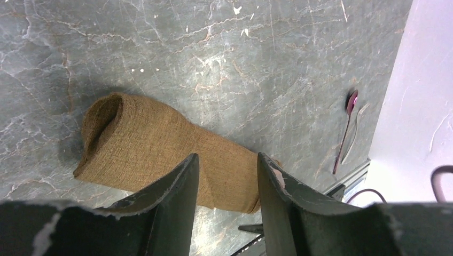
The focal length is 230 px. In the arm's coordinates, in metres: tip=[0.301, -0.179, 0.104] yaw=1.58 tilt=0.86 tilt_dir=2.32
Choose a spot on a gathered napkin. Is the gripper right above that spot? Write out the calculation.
Gathered napkin: pixel (140, 137)
Spot straight below the gripper: (171, 127)
Error right in the image ≈ -0.029 m
Error up in the image ≈ -0.001 m
Image right, in the arm's axes = (cos(yaw), sin(yaw)) = (cos(1.58), sin(1.58)) = (-0.009, 1.000)
Image up, in the arm's axes = (-sin(yaw), cos(yaw)) = (-1.000, -0.009)
Move = error right × image right + error up × image up = -0.029 × (-0.009, 1.000) + (-0.001) × (-1.000, -0.009) = (0.001, -0.029) m
New position = tip + move = (0.301, -0.179) + (0.001, -0.029) = (0.302, -0.208) m
Distance to move = √(0.001² + (-0.029)²) = 0.029 m
Lined up (within 0.02 m)? 0.029 ≥ 0.02, so no
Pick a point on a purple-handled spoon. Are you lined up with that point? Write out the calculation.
Purple-handled spoon: pixel (353, 98)
Spot straight below the gripper: (171, 127)
Error right in the image ≈ 0.429 m
Error up in the image ≈ -0.039 m, after correcting for the viewing angle (in raw pixels, the point is above the landing spot)
Image right, in the arm's axes = (cos(yaw), sin(yaw)) = (cos(1.58), sin(1.58)) = (-0.009, 1.000)
Image up, in the arm's axes = (-sin(yaw), cos(yaw)) = (-1.000, -0.009)
Move = error right × image right + error up × image up = 0.429 × (-0.009, 1.000) + (-0.039) × (-1.000, -0.009) = (0.035, 0.429) m
New position = tip + move = (0.301, -0.179) + (0.035, 0.429) = (0.336, 0.250) m
Distance to move = √(0.035² + 0.429²) = 0.430 m
Lined up (within 0.02 m)? 0.430 ≥ 0.02, so no
